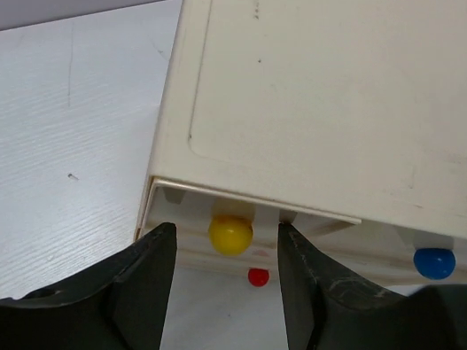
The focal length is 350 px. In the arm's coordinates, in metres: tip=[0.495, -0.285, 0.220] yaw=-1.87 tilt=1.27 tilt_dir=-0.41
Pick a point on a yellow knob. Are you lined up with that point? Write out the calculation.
Yellow knob: pixel (229, 232)
Spot straight below the gripper: (225, 231)
Offset right in the image ≈ 0.000 m
Offset up in the image ≈ -0.002 m
Image right, in the arm's axes = (cos(yaw), sin(yaw)) = (cos(-1.87), sin(-1.87)) = (-0.295, -0.956)
Image up, in the arm's axes = (-sin(yaw), cos(yaw)) = (0.956, -0.295)
Move = offset right × image right + offset up × image up = 0.000 × (-0.295, -0.956) + (-0.002) × (0.956, -0.295) = (-0.002, 0.001) m
Target = tip + move = (0.495, -0.285) + (-0.002, 0.001) = (0.493, -0.284) m
Length of the move = √((-0.002)² + 0.001²) = 0.002 m
Lined up (within 0.02 m)? 0.002 < 0.02, so yes
